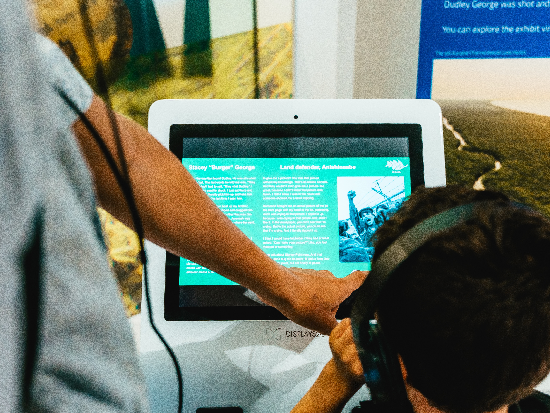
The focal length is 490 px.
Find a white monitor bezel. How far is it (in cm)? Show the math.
Pixel: (286, 115)
Endpoints: (167, 147), (439, 106)
Apparent size = √((439 - 167)² + (147 - 106)²) = 275 px
Physical size ≈ 40.0 cm
Depth = focal length · physical size / apparent size = 490 · 40.0 / 275 = 71.3 cm
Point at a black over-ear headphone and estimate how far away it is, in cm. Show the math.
Pixel: (378, 281)
Endpoints: (359, 356), (519, 203)
Apparent size = √((519 - 359)² + (356 - 203)²) = 221 px
Physical size ≈ 18.8 cm
Depth = focal length · physical size / apparent size = 490 · 18.8 / 221 = 41.7 cm
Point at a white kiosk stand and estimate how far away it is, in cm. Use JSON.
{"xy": [247, 340], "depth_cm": 68.0}
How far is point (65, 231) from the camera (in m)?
0.26
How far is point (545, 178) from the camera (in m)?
1.00
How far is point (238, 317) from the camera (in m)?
0.68
